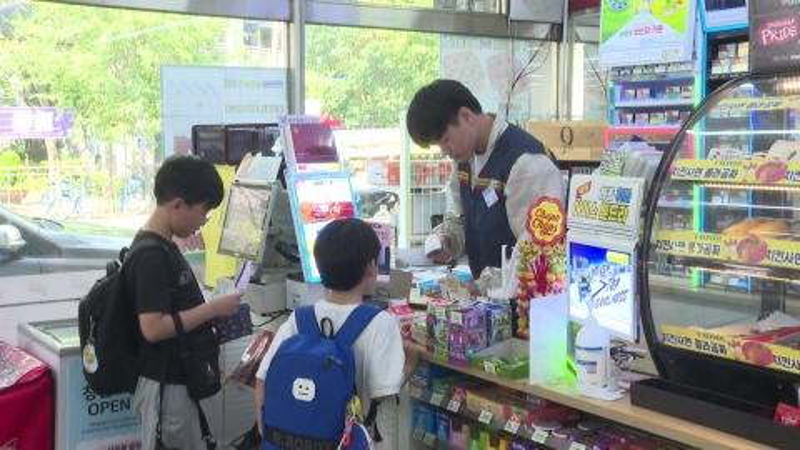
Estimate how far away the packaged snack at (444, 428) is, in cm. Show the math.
Opposite edges: (444, 412), (442, 440)
Physical size ≈ 9.7 cm
Size in pixels = sqrt((444 - 442)^2 + (440 - 412)^2) = 28 px
Focal length ≈ 880 px
Depth = focal length * physical size / size in pixels = 880 * 9.7 / 28 = 304.9 cm
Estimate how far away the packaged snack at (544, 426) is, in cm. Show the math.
Opposite edges: (531, 425), (562, 425)
Physical size ≈ 8.9 cm
Size in pixels = 562 - 531 = 31 px
Depth = focal length * physical size / size in pixels = 880 * 8.9 / 31 = 252.6 cm
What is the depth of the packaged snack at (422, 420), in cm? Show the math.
Opposite edges: (423, 403), (423, 432)
Physical size ≈ 10.1 cm
Size in pixels = 432 - 403 = 29 px
Depth = focal length * physical size / size in pixels = 880 * 10.1 / 29 = 306.5 cm
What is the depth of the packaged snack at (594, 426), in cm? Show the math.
Opposite edges: (578, 422), (606, 426)
Physical size ≈ 8.4 cm
Size in pixels = sqrt((606 - 578)^2 + (426 - 422)^2) = 28 px
Depth = focal length * physical size / size in pixels = 880 * 8.4 / 28 = 264.0 cm
